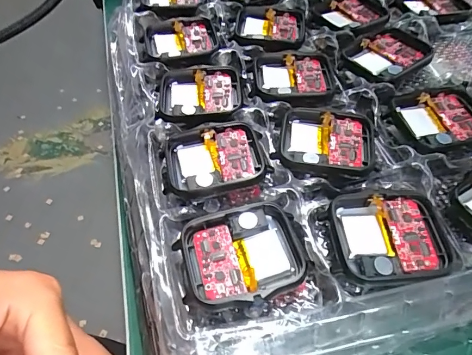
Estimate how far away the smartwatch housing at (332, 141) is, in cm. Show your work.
Edges: (279, 139), (374, 145)
Physical size ≈ 4.6 cm
Size in the image = √((374 - 279)² + (145 - 139)²) = 95 px
Focal length ≈ 380 px
Depth = focal length × physical size / size in the image = 380 × 4.6 / 95 = 18.4 cm
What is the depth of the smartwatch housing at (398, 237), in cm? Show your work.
Edges: (332, 242), (449, 242)
Physical size ≈ 4.6 cm
Size in the image = 449 - 332 = 117 px
Depth = focal length × physical size / size in the image = 380 × 4.6 / 117 = 14.9 cm
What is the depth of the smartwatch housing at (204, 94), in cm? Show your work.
Edges: (159, 96), (241, 92)
Physical size ≈ 4.4 cm
Size in the image = √((241 - 159)² + (96 - 92)²) = 82 px
Depth = focal length × physical size / size in the image = 380 × 4.4 / 82 = 20.4 cm
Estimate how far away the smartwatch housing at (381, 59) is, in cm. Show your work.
Edges: (340, 56), (433, 56)
Physical size ≈ 5.3 cm
Size in the image = 433 - 340 = 93 px
Depth = focal length × physical size / size in the image = 380 × 5.3 / 93 = 21.7 cm
